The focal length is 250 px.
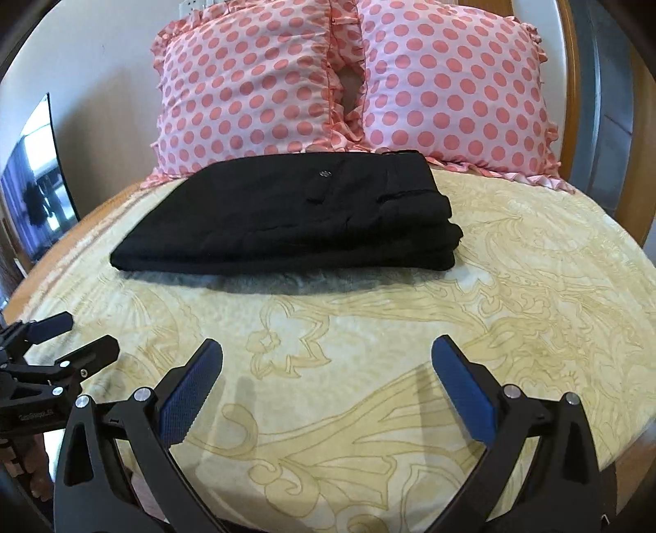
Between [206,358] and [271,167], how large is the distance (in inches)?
10.21

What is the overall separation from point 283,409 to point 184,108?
0.564m

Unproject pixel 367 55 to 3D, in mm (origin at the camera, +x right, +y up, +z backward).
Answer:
(75, 399, -348)

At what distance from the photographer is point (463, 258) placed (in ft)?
0.586

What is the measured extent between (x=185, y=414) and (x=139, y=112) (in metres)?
0.834

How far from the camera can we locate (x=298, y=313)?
152 mm

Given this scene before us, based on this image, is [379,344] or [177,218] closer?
[379,344]

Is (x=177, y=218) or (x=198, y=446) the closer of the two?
(x=198, y=446)

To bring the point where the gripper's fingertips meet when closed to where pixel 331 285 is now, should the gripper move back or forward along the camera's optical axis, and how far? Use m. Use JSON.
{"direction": "forward", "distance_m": 0.039}

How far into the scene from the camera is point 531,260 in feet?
0.558

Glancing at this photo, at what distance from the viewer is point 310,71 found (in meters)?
0.357

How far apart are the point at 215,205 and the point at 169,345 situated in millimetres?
158

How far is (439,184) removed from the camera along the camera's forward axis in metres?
0.305

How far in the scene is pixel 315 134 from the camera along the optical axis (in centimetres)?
40.1

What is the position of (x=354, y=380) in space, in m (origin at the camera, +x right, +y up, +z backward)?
(0.013, -0.056, -0.115)

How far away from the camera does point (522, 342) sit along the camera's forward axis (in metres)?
0.112

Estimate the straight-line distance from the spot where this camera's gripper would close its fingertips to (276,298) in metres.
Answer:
0.051

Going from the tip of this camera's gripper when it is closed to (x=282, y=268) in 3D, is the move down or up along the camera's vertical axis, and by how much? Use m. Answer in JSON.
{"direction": "up", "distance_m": 0.035}

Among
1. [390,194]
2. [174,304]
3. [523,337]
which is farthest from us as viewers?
[390,194]

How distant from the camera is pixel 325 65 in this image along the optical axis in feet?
1.198

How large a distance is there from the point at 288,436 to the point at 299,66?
50.7cm

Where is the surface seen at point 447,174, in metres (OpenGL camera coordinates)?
(0.184, 0.142, -0.340)

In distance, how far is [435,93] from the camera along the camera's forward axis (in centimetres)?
30.8

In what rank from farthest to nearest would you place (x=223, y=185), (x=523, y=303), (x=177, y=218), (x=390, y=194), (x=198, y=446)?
(x=223, y=185)
(x=177, y=218)
(x=390, y=194)
(x=523, y=303)
(x=198, y=446)

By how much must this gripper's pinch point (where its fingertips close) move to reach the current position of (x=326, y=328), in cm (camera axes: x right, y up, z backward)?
(-0.2, 0.1, -1.2)

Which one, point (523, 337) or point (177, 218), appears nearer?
point (523, 337)
